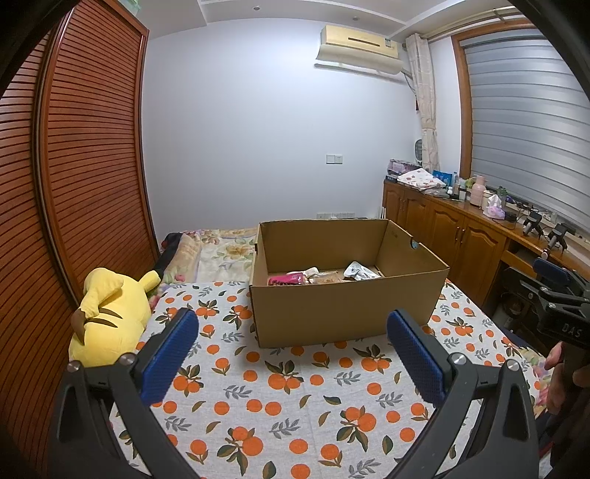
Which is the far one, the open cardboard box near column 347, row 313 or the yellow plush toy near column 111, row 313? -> The yellow plush toy
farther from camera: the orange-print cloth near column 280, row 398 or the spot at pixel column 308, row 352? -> The spot at pixel column 308, row 352
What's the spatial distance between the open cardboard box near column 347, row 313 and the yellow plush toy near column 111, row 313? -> 577 mm
